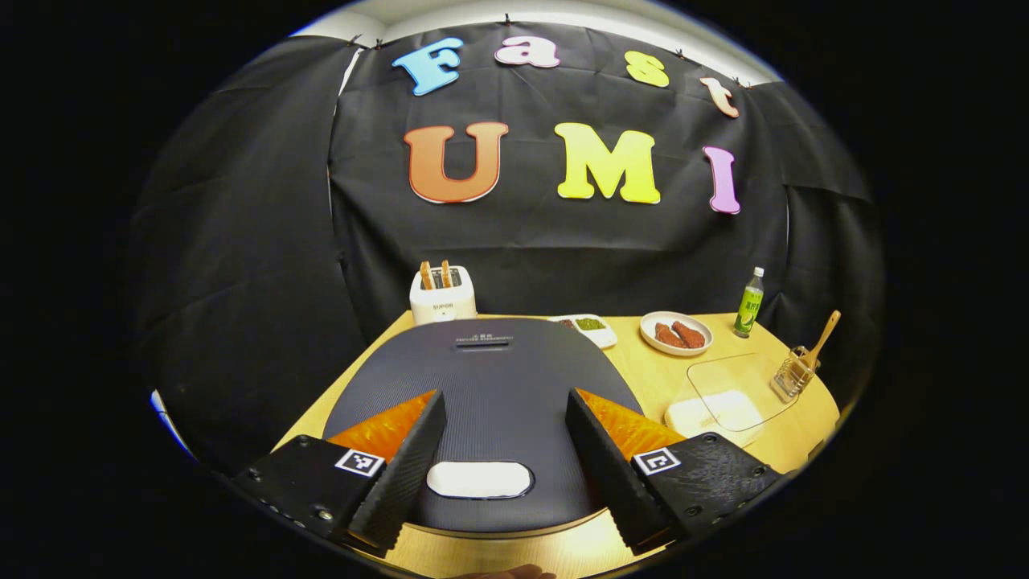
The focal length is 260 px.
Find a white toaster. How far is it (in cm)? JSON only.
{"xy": [442, 295], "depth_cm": 43.2}
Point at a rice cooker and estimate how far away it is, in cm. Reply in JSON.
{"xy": [498, 370], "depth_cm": 18.7}
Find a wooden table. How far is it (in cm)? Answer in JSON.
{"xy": [643, 377], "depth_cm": 41.5}
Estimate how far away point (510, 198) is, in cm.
65.7
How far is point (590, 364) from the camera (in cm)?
19.0
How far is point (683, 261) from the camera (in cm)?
70.1
